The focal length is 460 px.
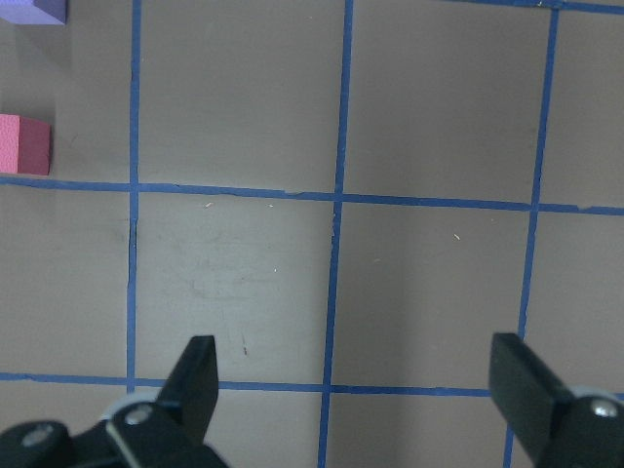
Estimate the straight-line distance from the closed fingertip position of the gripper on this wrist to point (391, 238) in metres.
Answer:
0.402

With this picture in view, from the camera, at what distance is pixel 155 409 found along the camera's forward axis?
103 mm

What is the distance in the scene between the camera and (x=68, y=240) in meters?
0.538

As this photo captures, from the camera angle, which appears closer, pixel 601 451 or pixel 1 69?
pixel 601 451

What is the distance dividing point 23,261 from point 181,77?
0.942 feet

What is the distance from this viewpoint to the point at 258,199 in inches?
21.32

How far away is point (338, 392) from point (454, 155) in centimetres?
32.4

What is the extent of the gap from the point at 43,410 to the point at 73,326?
11.5cm

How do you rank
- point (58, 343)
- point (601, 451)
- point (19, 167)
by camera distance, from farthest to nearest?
point (58, 343) → point (19, 167) → point (601, 451)

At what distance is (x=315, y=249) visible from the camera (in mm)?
550

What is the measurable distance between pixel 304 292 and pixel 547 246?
30.4cm

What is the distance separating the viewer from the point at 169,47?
20.46 inches

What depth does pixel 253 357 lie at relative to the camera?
0.562m

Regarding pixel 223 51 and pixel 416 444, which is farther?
pixel 416 444

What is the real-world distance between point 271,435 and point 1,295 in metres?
0.368

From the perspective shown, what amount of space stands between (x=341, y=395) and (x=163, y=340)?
23.0 centimetres

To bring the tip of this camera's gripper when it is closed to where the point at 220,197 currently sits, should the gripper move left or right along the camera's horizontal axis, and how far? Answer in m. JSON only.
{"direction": "left", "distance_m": 0.129}

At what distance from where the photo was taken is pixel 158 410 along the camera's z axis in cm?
10.2

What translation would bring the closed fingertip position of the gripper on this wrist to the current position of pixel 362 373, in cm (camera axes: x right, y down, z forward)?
(4.1, 13.8, 41.0)

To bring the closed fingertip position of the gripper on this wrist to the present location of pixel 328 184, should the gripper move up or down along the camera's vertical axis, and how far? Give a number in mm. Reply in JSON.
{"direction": "up", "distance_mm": 95}

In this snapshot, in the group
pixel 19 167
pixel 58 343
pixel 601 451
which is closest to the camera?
pixel 601 451

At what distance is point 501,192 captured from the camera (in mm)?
552

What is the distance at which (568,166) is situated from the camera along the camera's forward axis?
552 mm

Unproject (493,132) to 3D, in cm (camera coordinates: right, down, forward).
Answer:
(20.7, -12.0, 54.4)

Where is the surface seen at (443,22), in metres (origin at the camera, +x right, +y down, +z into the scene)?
(0.143, -0.243, 0.528)

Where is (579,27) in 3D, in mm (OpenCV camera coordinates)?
(306, -241, 535)
